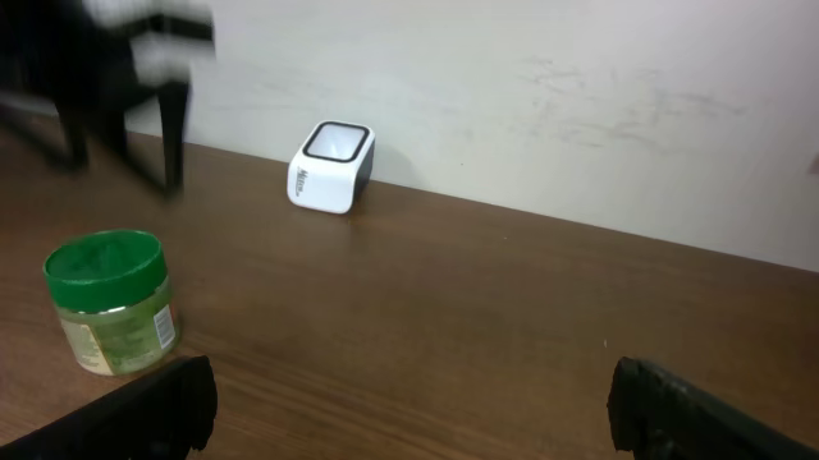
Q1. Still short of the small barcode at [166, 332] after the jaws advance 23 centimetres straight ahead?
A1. no

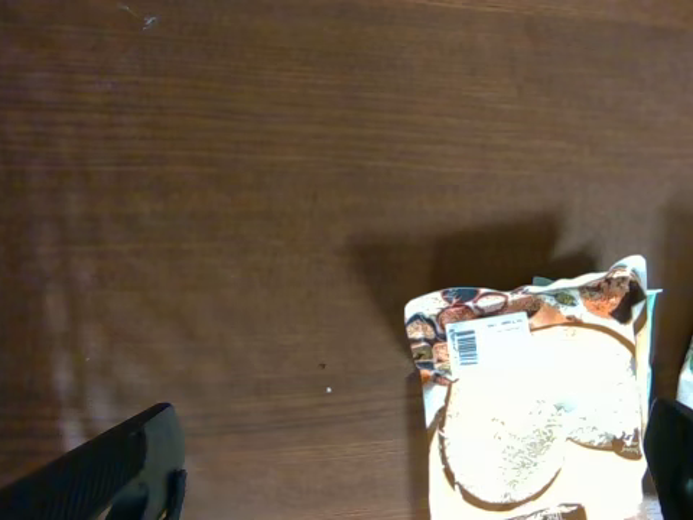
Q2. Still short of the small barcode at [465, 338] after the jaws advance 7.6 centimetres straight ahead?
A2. yes

